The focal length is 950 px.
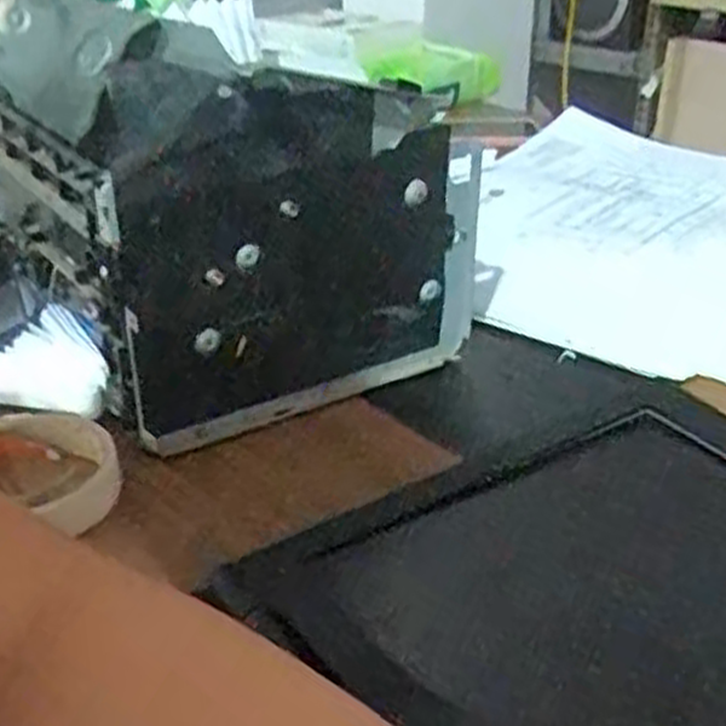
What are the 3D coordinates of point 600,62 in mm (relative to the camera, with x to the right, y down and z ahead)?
(599, -758, 2417)

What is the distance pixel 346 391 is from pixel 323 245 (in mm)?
94

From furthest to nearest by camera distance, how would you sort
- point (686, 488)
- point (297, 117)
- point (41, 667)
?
point (297, 117) → point (686, 488) → point (41, 667)

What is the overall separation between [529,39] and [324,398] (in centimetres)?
179.5

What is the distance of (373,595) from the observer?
380 millimetres

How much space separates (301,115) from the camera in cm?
46.9

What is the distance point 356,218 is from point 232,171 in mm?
78

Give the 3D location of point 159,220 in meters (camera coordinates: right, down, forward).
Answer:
(-0.096, -0.067, 0.448)

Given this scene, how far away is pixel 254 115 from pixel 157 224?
2.72 inches

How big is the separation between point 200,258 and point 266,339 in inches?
2.45

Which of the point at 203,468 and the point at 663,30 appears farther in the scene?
the point at 663,30

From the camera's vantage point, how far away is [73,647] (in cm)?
25.1

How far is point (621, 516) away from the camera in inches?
16.18

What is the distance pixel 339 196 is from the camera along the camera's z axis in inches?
19.48

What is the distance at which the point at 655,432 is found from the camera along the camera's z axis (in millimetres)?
458

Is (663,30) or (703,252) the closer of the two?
(703,252)

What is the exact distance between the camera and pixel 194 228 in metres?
0.46

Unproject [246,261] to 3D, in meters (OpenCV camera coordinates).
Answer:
(-0.059, -0.051, 0.481)

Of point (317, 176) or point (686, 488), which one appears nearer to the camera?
point (686, 488)

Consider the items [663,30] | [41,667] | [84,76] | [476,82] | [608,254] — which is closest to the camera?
[41,667]

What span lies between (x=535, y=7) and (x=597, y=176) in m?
1.39

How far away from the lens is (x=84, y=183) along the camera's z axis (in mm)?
471

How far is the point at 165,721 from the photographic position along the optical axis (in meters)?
0.24
